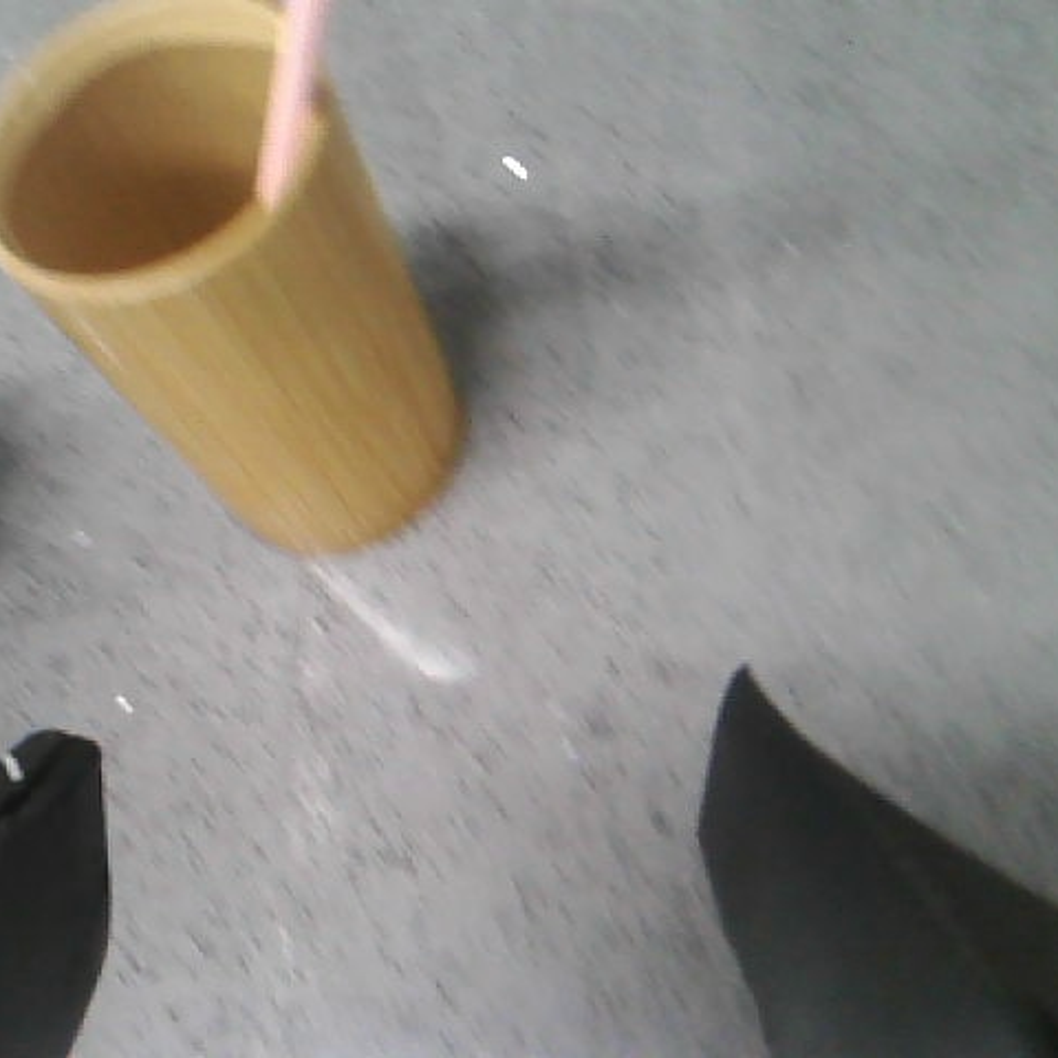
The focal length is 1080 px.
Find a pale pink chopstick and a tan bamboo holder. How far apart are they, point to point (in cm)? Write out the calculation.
Pale pink chopstick: pixel (303, 42), depth ≈ 20.3 cm
Tan bamboo holder: pixel (267, 336), depth ≈ 23.0 cm
Offset in the image plane ≈ 5.1 cm
Depth offset = 23.0 - 20.3 = 2.7 cm
Straight-line distance = √(offset in the image plane² + depth offset²) = √(5.1² + 2.7²) = 5.8 cm
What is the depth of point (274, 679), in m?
0.313
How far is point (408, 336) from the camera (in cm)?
27.6
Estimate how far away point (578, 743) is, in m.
0.281
